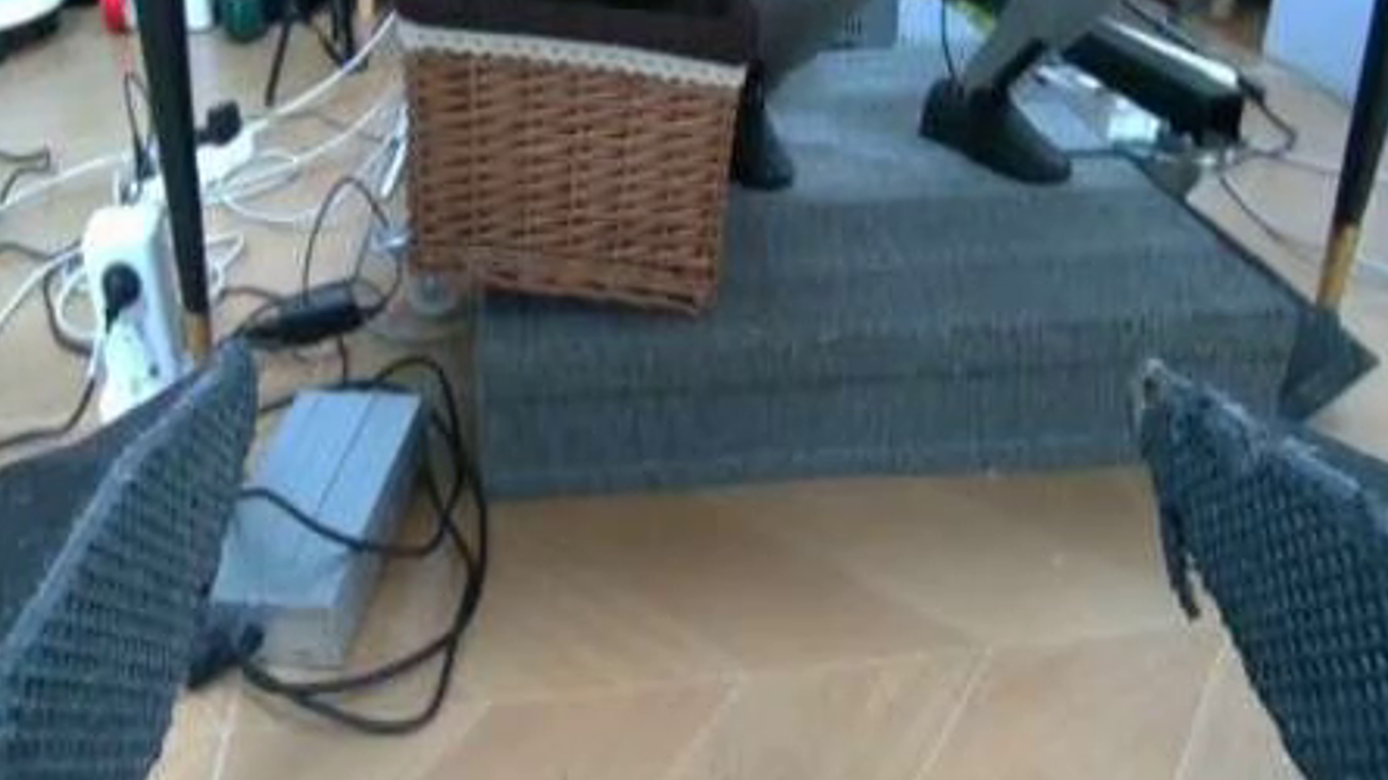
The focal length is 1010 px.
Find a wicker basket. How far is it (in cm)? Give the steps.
Position in the image: (569, 163)
Edge pixels: (410, 150), (725, 189)
Size in the image = sqrt((725 - 410)**2 + (189 - 150)**2) = 317 px
Physical size ~ 28.3 cm
Depth = focal length * physical size / size in the image = 1010 * 28.3 / 317 = 90.2 cm
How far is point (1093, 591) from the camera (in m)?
0.815
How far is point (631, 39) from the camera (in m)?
0.853
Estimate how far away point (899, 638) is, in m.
0.789
